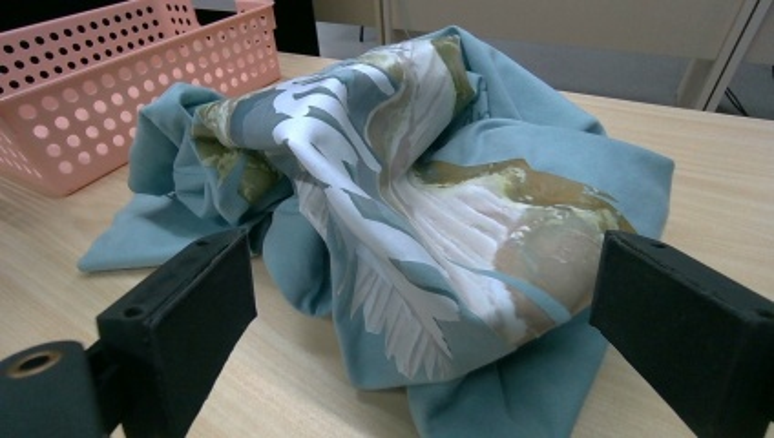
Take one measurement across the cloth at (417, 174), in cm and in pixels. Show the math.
Real size ≈ 16.5 cm
Endpoints: (329, 314), (496, 50)
Apparent size = sqrt((496 - 329)^2 + (314 - 50)^2) = 312 px
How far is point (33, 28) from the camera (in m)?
0.419
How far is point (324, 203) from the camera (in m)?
0.172
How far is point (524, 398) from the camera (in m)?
0.165
